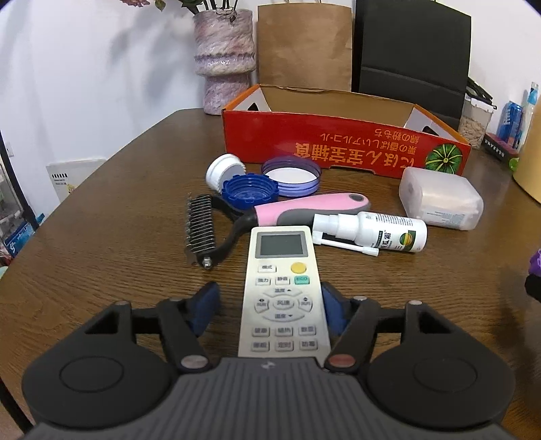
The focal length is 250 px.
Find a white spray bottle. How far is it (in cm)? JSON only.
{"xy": [371, 229], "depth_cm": 18.7}
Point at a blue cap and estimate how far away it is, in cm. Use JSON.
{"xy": [245, 191], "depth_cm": 23.4}
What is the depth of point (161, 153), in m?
0.36
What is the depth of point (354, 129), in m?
0.27
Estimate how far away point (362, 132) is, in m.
0.27
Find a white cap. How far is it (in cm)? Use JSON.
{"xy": [228, 165], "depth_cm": 24.1}
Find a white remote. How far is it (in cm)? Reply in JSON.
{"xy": [284, 323], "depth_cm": 12.7}
